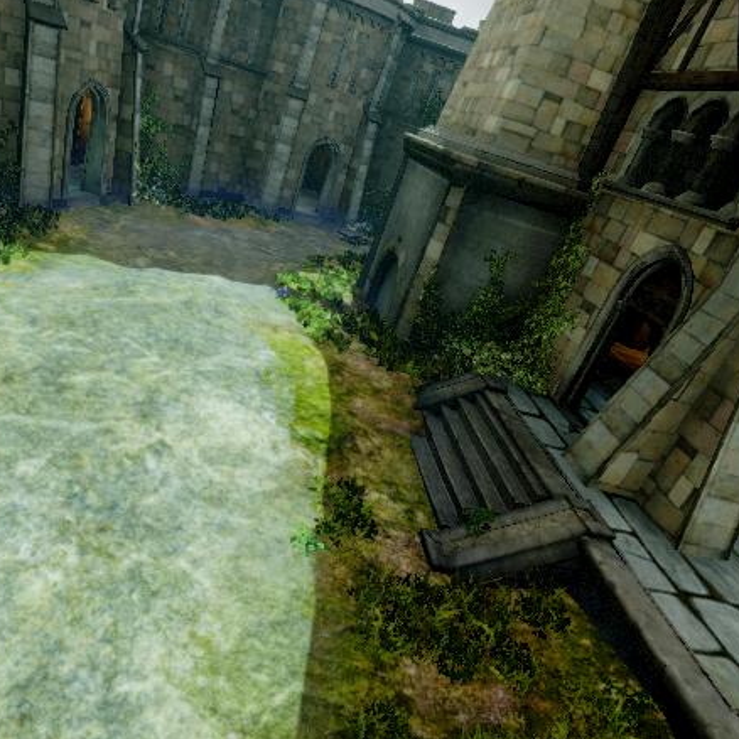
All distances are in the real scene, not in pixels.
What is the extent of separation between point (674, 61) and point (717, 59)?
115cm

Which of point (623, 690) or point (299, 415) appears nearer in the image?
point (623, 690)

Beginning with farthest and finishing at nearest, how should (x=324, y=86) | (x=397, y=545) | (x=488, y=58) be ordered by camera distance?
(x=324, y=86) > (x=488, y=58) > (x=397, y=545)

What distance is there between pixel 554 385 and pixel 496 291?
2535 mm

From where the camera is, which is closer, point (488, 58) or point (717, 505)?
point (717, 505)

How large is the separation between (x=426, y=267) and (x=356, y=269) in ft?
22.4

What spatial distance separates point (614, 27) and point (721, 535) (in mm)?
9654

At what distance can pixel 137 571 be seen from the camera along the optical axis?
6192mm

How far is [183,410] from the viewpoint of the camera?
335 inches

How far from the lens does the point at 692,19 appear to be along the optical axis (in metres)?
10.5

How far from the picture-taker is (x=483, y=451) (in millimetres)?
10093

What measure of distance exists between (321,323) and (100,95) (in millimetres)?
11319

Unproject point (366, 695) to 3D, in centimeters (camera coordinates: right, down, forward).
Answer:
(-8, 337, 610)

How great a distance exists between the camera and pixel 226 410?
8.93 m

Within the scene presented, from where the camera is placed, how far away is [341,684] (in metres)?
6.09

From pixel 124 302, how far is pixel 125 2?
1171 centimetres

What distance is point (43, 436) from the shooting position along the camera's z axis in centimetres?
707

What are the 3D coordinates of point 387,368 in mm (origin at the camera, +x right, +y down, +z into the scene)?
(323, -83, 12157)

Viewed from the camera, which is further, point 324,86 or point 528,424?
point 324,86

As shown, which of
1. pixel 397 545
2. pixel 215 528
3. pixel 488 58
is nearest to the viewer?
pixel 215 528

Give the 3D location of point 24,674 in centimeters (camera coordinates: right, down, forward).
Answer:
(-317, 276, 488)

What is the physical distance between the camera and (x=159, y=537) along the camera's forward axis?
6689mm

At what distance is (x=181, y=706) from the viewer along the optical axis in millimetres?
5242
